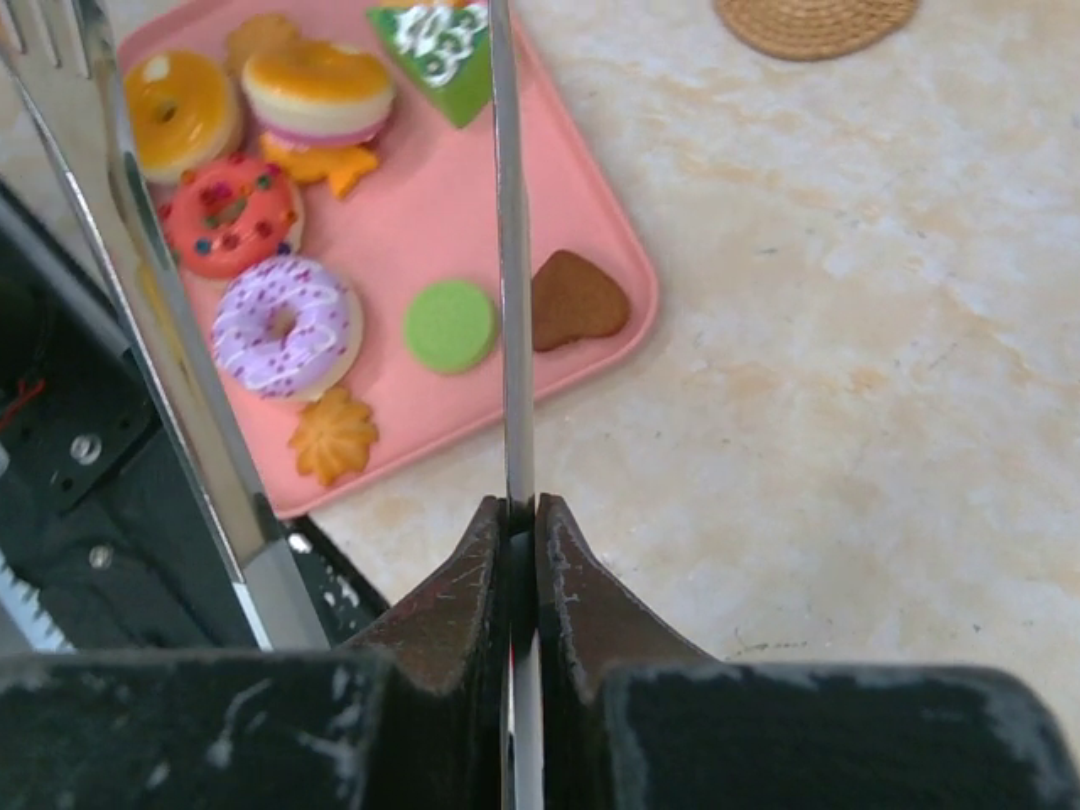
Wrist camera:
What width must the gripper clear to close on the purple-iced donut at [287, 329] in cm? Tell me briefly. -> Around 6.6cm across.
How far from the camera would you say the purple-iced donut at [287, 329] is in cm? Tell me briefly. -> Approximately 34.3cm.
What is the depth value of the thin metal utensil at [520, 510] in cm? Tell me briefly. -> Close to 13.1cm.
